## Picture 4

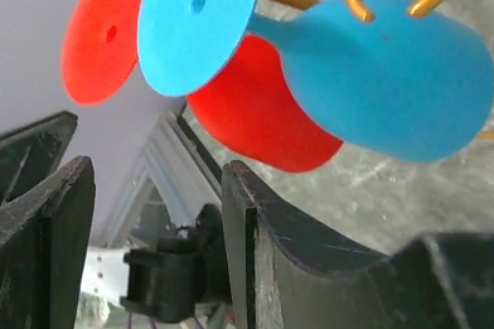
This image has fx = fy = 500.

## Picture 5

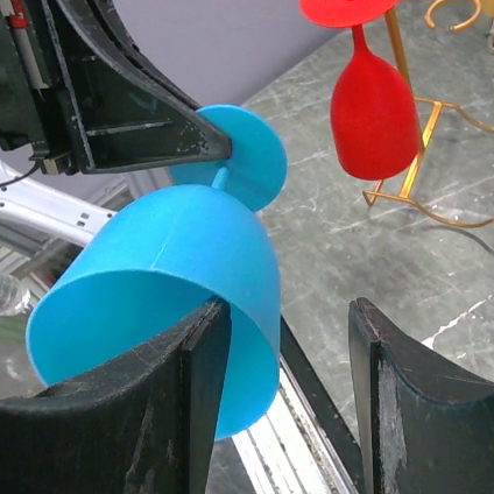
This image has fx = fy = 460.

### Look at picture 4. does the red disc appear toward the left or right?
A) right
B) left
B

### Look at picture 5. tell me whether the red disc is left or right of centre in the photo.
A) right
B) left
A

